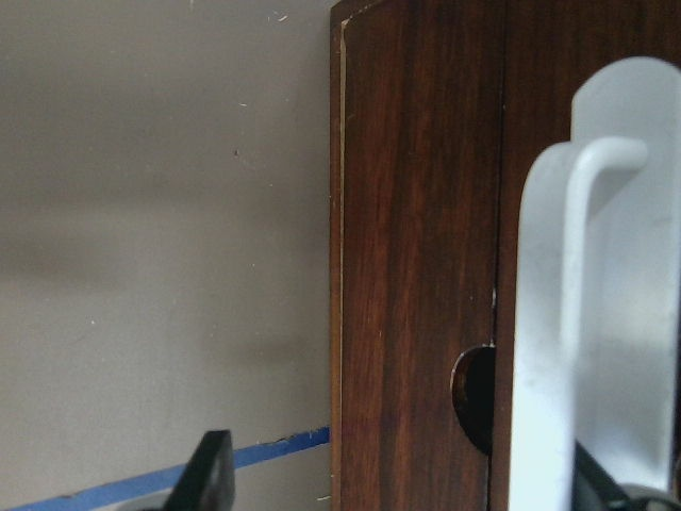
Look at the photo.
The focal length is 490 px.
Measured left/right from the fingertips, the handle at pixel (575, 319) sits 0.040 m to the right.
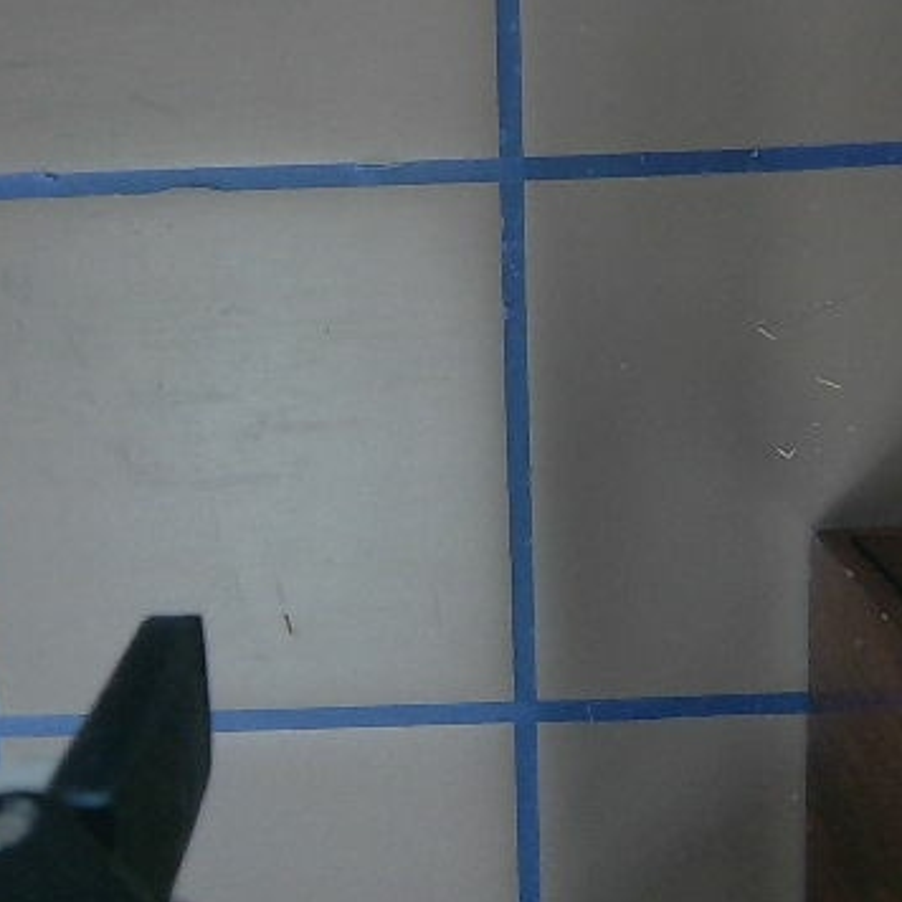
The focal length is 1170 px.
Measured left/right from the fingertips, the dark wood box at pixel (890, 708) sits 0.136 m to the right.
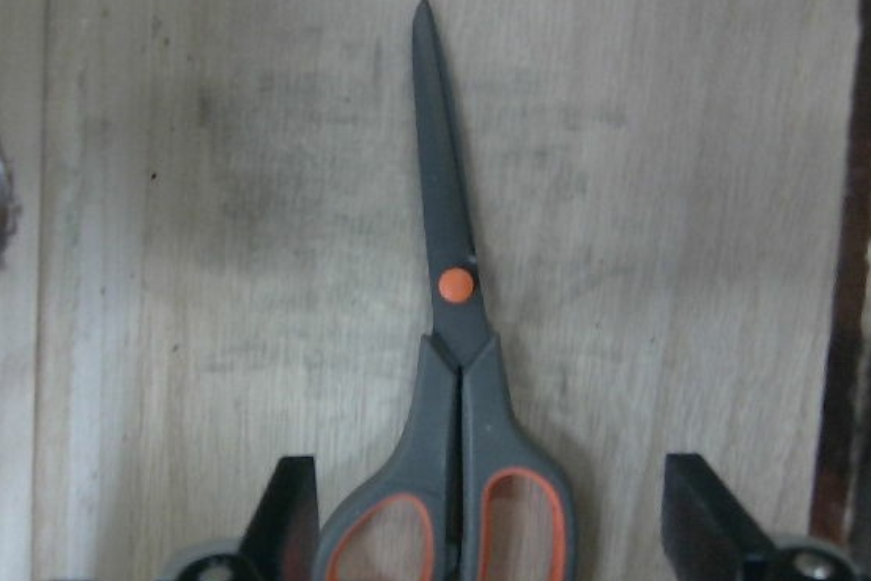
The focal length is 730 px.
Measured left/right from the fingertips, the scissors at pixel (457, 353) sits 0.005 m to the left.
